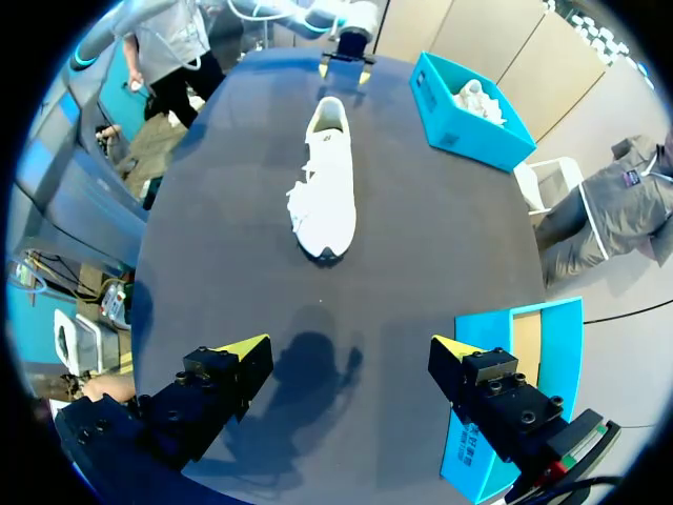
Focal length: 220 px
Input: The surface at column 432, row 215 and the white shoe near column 327, row 189: distance? Give it in centimetres. No need to be exact.
Output: 23
Input: The surface at column 343, row 348 and the surface at column 224, row 227: distance? Give it in centimetres. No need to be exact.
Output: 29
Input: The surface at column 495, row 284 and the surface at column 468, row 237: distance? Give it in centimetres. No need to be exact.
Output: 12
Input: The surface at column 508, row 271 and the surface at column 229, row 305: distance? Give it in centimetres. No need to be exact.
Output: 57
Input: Judge whether the white shoe near column 327, row 189 lies more than 20 centimetres away from the camera. (yes/no)
Output: Yes
Input: Say the depth of the surface at column 495, row 284. Give it in centimetres. No need to be exact.
Output: 41
Input: How far off is the surface at column 508, row 271 from whoever took this picture? Give it in centimetres. No need to be exact.
Output: 42
Input: What's the depth of the surface at column 224, row 227 in this frame? Give it in centimetres. No need to be exact.
Output: 35
